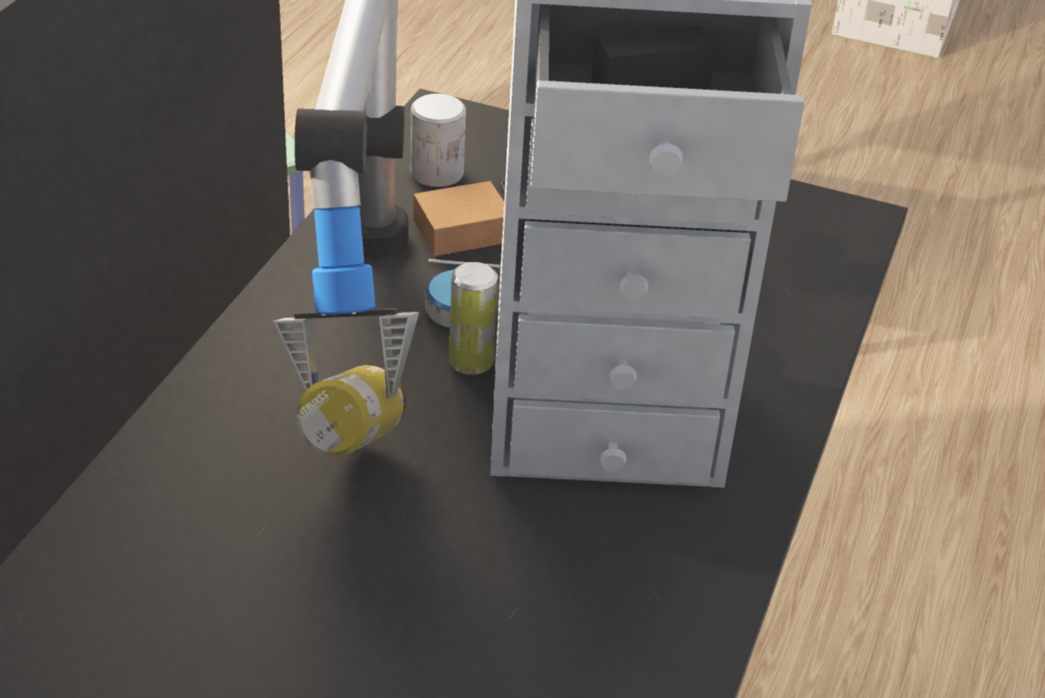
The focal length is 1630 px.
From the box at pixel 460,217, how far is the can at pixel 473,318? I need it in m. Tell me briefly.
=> 0.27 meters
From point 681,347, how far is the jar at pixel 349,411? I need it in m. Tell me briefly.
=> 0.35 meters
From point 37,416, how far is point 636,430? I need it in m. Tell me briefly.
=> 0.84 meters
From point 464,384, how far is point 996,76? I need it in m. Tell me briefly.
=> 3.03 meters
